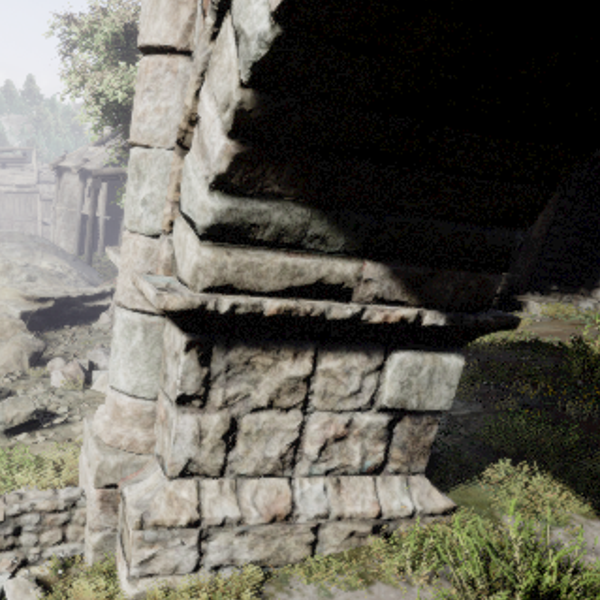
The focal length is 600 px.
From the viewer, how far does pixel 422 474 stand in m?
5.73

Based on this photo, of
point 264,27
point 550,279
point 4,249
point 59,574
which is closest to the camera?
point 264,27

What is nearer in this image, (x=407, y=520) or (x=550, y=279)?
(x=407, y=520)

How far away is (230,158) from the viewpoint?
3901mm

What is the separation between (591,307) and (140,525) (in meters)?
14.2

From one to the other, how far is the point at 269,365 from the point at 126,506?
164cm

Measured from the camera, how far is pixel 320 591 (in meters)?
4.65

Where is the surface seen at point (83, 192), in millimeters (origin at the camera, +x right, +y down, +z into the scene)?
(-14880, -7190, 41171)

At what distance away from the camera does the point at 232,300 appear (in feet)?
14.0

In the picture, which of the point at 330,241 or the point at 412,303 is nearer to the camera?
the point at 330,241

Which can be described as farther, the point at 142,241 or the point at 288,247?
the point at 142,241

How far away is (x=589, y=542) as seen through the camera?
537 cm

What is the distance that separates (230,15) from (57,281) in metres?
18.6

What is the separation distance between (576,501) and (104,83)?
1508cm

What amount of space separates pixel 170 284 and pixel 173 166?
846mm

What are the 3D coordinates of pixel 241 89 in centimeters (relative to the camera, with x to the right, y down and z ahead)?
(-36, -112, 360)

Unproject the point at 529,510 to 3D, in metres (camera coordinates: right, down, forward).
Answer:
(2.10, 2.00, 5.83)

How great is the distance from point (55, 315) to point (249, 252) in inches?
540

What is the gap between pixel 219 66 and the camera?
3912 millimetres

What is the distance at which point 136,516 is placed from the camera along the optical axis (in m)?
4.36

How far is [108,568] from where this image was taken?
5.00m

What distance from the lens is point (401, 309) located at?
492cm

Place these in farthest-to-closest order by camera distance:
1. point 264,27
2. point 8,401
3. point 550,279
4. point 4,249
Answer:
point 4,249, point 550,279, point 8,401, point 264,27
